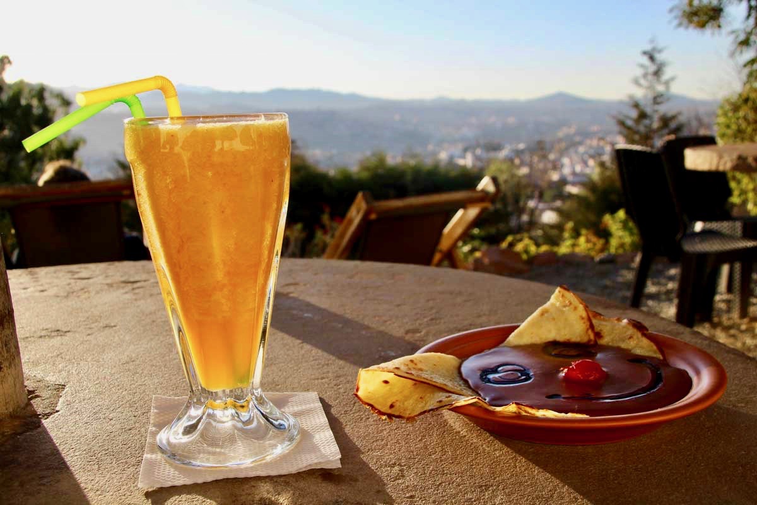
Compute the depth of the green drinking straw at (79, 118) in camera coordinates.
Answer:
60.4 centimeters
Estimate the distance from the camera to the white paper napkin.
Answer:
59.3 centimeters
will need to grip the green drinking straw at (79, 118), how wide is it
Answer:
0.7 centimeters
